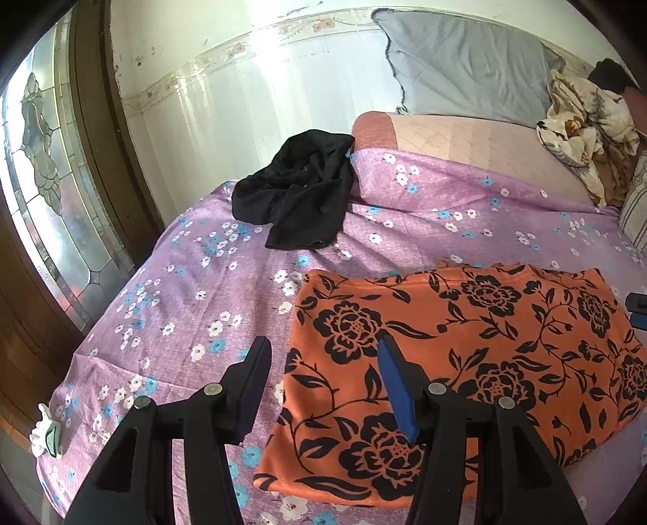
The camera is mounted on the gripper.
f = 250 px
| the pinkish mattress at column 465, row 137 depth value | 426 millimeters |
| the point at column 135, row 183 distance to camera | 735 millimeters |
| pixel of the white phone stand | no white phone stand visible |
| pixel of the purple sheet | column 182, row 291 |
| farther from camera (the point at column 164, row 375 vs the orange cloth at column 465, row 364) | the point at column 164, row 375 |
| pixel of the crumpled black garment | column 299, row 194 |
